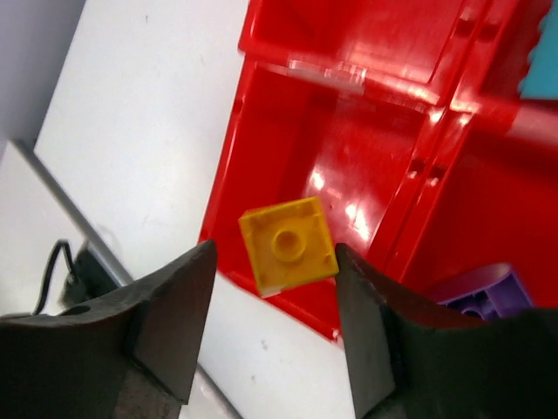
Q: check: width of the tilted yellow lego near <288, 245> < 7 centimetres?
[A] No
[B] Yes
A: B
